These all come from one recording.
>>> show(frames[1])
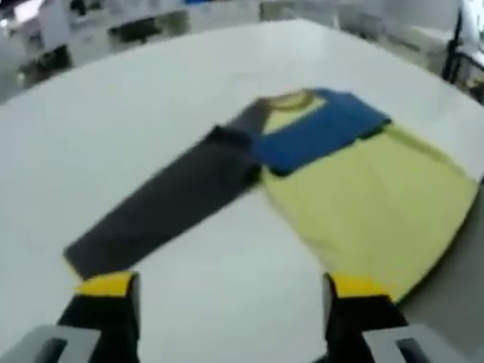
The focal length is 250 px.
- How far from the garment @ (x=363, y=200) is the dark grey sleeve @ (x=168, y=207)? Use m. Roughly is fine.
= 0.27
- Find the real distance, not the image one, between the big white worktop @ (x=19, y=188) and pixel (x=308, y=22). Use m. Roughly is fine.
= 1.45
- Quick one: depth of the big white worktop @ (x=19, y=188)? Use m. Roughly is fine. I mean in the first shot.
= 0.35
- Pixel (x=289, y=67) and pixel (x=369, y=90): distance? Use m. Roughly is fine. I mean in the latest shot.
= 0.24
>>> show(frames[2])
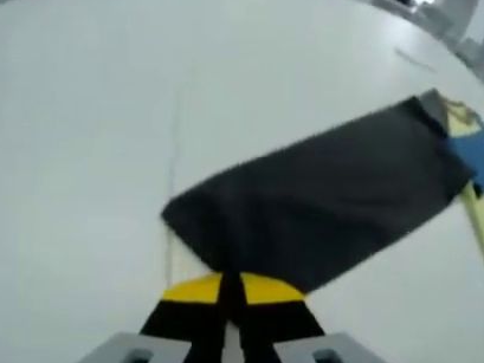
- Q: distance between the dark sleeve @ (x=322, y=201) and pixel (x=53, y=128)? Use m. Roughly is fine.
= 0.21
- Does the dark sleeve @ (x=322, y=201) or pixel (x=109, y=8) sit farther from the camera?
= pixel (x=109, y=8)
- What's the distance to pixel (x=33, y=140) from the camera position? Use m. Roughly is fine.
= 0.15
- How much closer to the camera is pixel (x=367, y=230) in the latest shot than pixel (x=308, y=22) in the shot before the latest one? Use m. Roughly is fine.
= 1.00
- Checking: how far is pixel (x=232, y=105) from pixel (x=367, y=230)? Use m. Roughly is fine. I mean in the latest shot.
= 0.14
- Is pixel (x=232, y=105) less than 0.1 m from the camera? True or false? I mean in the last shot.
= False
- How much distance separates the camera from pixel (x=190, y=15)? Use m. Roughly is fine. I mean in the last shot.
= 0.32
